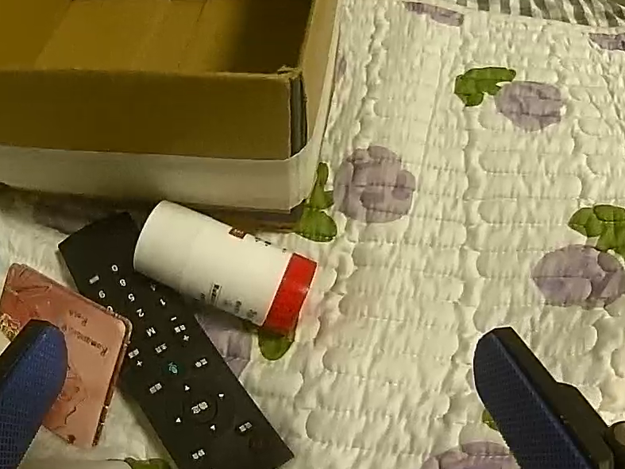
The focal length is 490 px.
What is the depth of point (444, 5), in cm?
32.8
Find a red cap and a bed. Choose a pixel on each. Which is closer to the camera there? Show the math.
Red cap: at (291, 293), depth ~ 19.8 cm
Bed: at (550, 207), depth ~ 22.5 cm
Compare the depths: 19.8 < 22.5
Closer to the camera: red cap
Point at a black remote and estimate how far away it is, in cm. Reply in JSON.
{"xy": [178, 366], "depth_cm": 19.6}
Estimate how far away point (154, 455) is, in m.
0.181
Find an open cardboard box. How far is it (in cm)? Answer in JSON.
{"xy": [83, 103], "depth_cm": 16.7}
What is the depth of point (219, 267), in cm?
20.0
